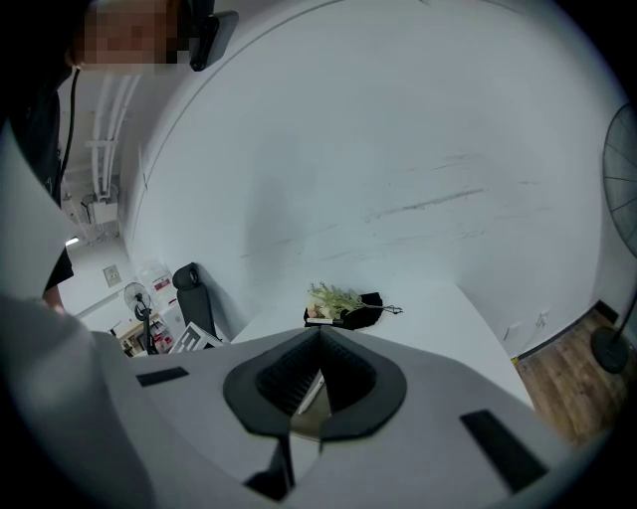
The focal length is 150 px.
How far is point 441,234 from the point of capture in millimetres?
414

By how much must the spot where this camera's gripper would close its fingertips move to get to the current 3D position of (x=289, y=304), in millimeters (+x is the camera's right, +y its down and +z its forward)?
(-142, 208, 603)

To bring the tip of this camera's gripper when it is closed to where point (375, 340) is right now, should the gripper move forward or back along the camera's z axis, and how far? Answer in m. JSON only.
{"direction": "back", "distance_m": 0.023}

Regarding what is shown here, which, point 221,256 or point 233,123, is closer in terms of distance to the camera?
point 233,123

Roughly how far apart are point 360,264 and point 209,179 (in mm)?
868

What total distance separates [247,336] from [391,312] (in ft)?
1.956

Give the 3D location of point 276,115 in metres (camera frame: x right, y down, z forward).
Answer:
(-0.169, -0.534, 0.457)

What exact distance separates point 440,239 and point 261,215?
68.7 cm

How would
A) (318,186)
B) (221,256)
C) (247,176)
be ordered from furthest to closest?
(221,256), (247,176), (318,186)

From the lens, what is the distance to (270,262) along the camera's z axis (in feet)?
2.196

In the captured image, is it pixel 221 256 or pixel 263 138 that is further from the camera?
pixel 221 256

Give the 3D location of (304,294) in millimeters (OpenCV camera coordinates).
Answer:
(-69, 194, 660)

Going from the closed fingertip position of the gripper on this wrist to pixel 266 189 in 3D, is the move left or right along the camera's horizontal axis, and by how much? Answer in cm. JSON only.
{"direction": "left", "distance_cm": 20.9}

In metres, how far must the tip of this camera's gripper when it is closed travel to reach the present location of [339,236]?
0.444

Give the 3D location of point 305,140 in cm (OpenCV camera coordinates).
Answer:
(-5.1, -39.5, 46.1)

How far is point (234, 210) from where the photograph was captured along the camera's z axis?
25.67 inches

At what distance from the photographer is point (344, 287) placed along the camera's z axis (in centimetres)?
58.4

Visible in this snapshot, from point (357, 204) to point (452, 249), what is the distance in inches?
14.26

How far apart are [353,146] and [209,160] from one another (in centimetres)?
73.7

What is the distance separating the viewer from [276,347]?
7.7cm

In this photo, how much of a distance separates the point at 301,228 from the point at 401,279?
42.2 centimetres

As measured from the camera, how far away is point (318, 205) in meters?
0.520

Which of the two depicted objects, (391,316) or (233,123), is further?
(233,123)

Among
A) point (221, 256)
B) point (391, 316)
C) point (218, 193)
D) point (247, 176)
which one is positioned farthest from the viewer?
point (221, 256)

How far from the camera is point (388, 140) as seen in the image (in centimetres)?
38.3

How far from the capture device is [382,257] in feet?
1.652

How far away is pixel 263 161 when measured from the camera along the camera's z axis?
1.752 feet
